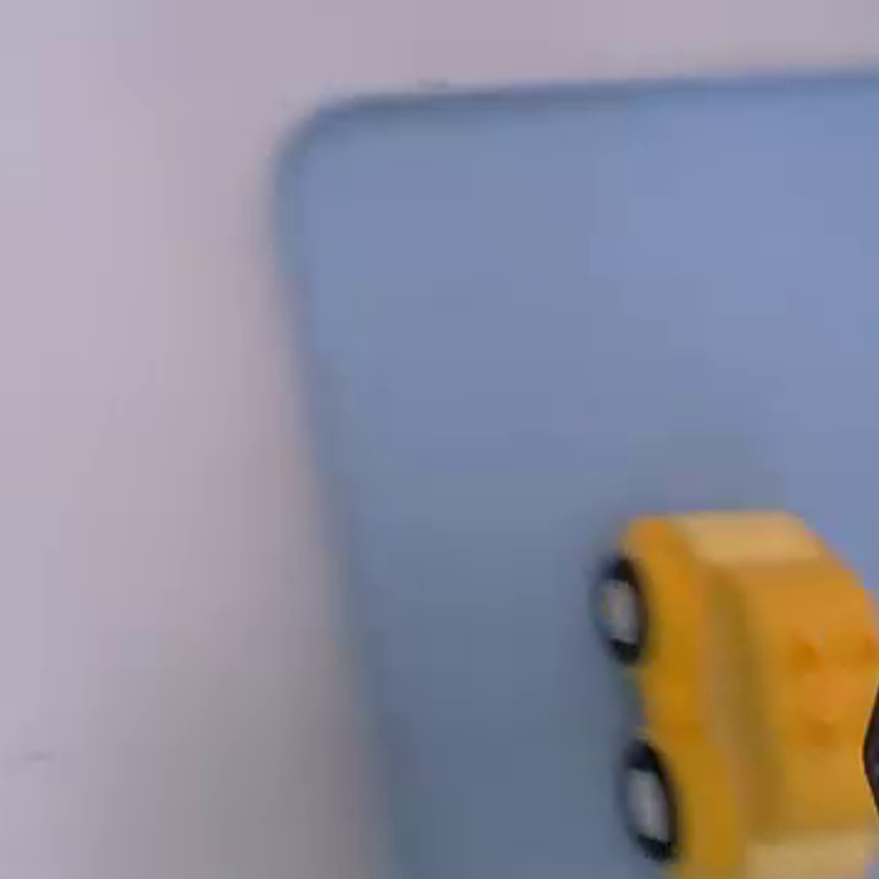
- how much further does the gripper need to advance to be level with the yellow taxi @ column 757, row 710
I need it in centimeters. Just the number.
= 9.1
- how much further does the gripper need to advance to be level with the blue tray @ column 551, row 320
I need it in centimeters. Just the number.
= 20.5
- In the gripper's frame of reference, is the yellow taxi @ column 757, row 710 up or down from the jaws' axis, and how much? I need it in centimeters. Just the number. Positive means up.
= -9.3
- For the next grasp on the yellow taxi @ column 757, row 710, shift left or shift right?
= right
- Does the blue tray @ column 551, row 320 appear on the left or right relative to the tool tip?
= right
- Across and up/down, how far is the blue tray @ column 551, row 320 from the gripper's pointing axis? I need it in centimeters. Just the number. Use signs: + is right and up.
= (4.6, -4.6)
